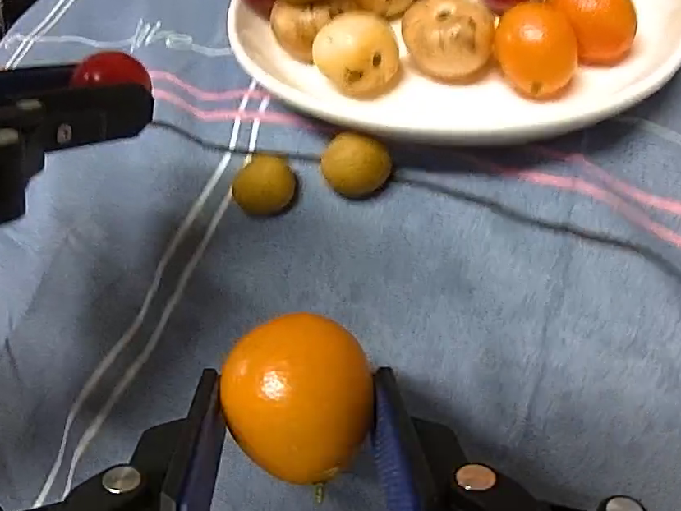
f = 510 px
If the two objects were slid sideways until they lined up along the camera's line of sight, which would block the other from view, the tomato at (103, 69) or the orange fruit at (296, 380)?
a) the orange fruit b) the tomato
a)
Which way, left or right in the camera's view, would the tomato at (103, 69) move if kicked on the side turned toward the orange fruit at (296, 380)?
a) right b) left
b)
If a ripple spread out evenly in all directions from the camera, which object would it pass second, the tomato at (103, 69) or the orange fruit at (296, 380)?
a) the tomato b) the orange fruit
a)
If this photo were mirrored left-to-right, would the tomato at (103, 69) appear on the right or left of the orange fruit at (296, 380)?
a) left b) right
b)
